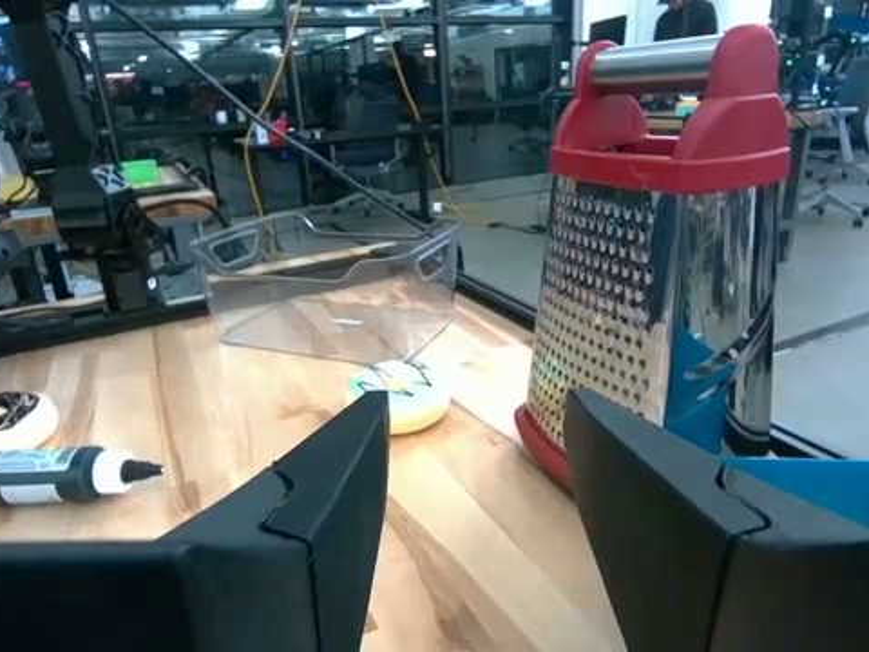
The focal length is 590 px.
Q1. I'm aiming for the bottle near [35, 477]: left or right from here?
Options: left | right
A1. left

Q2. How far must you still advance to be level with the bottle near [35, 477]?
Options: 907 millimeters | 443 millimeters | 216 millimeters
A2. 216 millimeters

